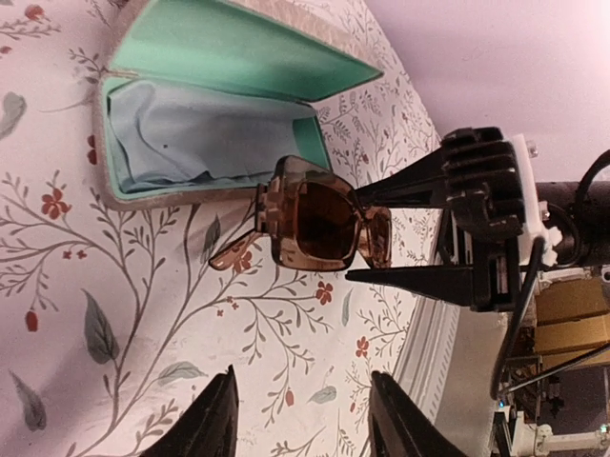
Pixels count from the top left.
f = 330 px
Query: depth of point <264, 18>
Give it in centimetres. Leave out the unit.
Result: 11.8
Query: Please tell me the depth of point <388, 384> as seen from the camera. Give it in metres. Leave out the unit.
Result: 0.082
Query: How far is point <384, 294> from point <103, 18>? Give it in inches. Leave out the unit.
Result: 11.9
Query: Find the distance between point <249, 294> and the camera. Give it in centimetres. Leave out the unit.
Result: 17.8
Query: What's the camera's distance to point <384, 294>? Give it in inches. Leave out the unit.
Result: 11.3
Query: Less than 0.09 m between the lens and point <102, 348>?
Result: no
